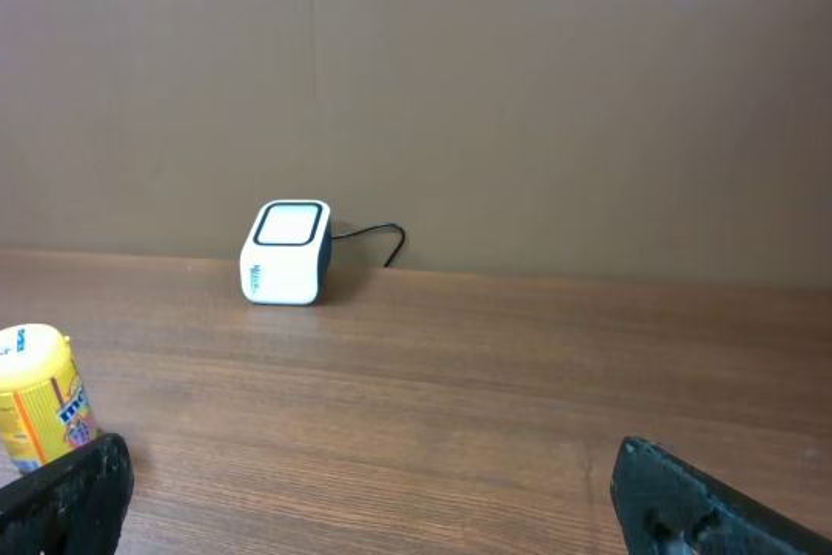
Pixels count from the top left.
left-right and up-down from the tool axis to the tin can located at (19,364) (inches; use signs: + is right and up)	[-9, -4]
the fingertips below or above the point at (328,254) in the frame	below
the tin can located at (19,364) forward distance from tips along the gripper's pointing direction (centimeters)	19
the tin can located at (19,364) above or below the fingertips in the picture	above
